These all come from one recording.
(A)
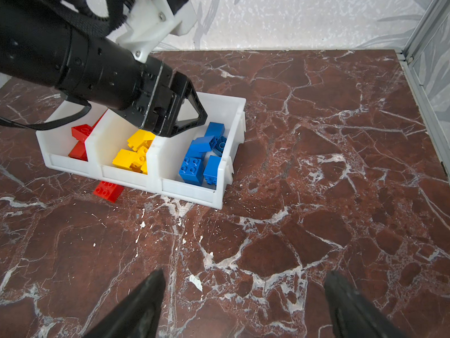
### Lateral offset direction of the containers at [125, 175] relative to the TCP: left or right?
left

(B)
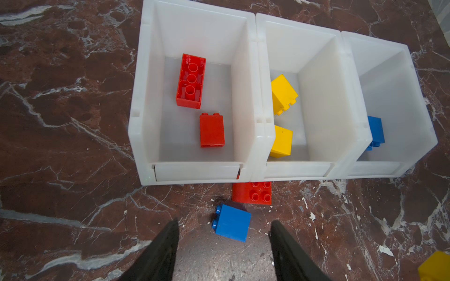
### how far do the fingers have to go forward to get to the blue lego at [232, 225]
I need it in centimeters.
around 6.6 cm

